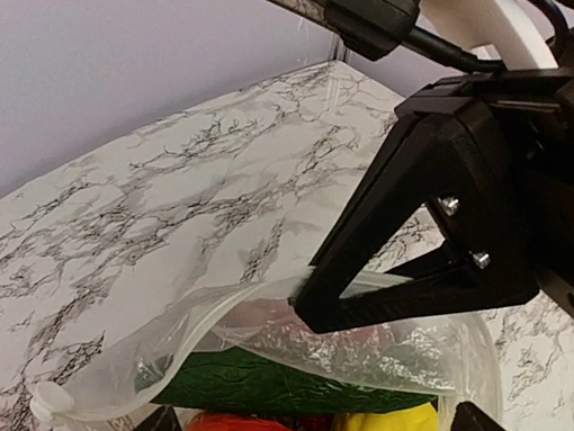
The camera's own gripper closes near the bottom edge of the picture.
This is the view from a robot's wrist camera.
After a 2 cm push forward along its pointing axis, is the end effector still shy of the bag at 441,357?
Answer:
Yes.
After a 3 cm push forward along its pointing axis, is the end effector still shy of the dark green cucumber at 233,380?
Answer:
Yes.
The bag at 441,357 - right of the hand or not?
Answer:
Yes.
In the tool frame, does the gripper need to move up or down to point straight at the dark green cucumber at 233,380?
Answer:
Down.
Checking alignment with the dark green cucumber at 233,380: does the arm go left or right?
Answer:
Left.
